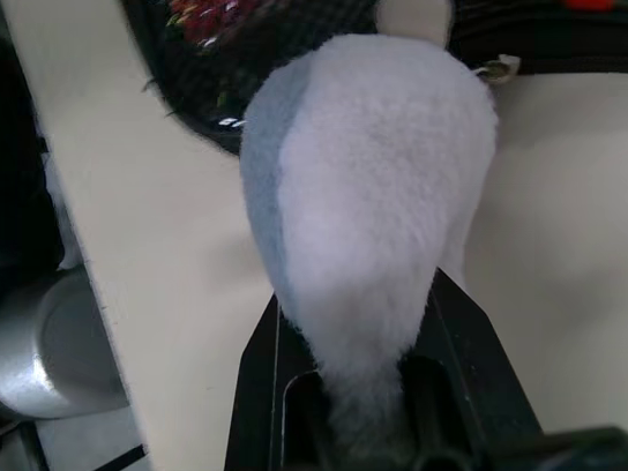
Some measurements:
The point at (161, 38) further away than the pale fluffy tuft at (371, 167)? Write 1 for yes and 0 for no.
1

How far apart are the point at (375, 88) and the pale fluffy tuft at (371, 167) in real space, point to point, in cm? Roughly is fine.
They're about 1 cm apart.

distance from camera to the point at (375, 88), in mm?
Its depth is about 62 mm.

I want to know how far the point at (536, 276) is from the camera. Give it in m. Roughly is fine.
It's roughly 0.13 m from the lens.

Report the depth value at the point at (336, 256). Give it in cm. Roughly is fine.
It's about 6 cm away.

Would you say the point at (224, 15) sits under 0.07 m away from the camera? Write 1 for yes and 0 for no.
0

